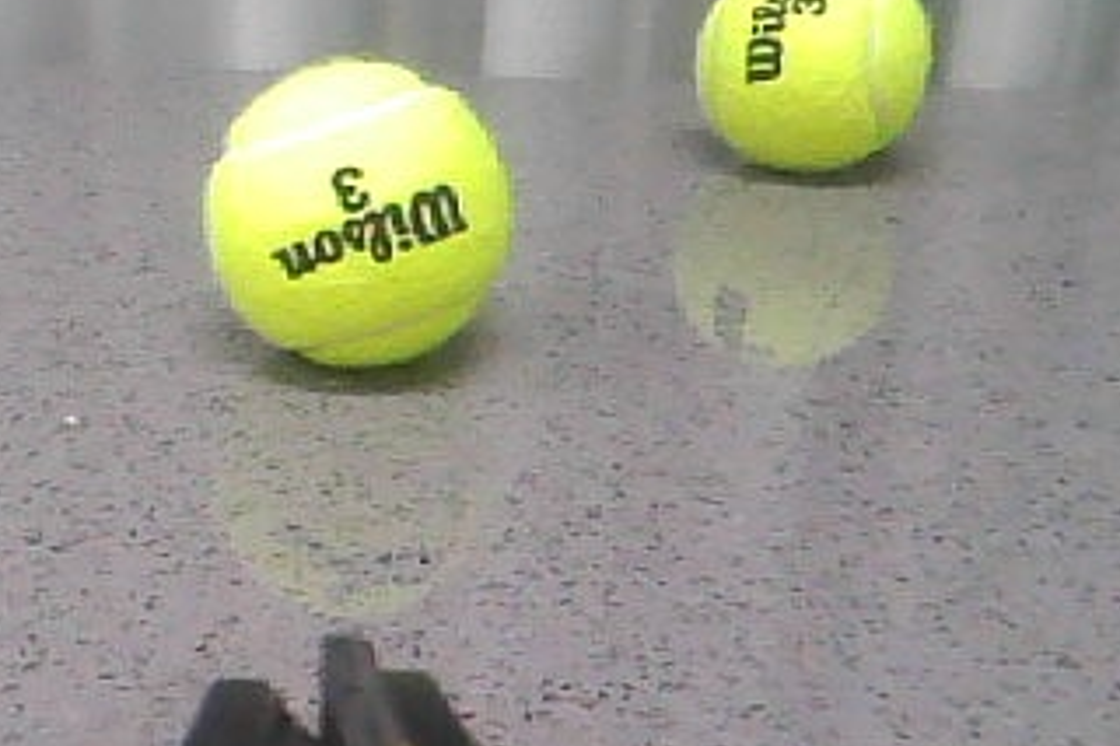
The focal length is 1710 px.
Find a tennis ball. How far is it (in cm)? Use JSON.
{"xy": [358, 187], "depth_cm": 35.9}
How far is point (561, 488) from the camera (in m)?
0.34
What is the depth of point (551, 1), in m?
0.64
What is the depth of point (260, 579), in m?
0.31
